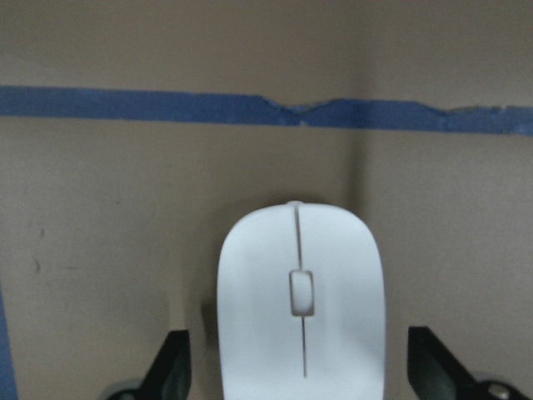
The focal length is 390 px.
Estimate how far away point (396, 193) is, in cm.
14.3
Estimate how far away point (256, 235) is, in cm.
13.0
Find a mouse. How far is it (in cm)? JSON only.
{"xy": [301, 292], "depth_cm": 12.8}
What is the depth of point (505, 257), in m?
0.152
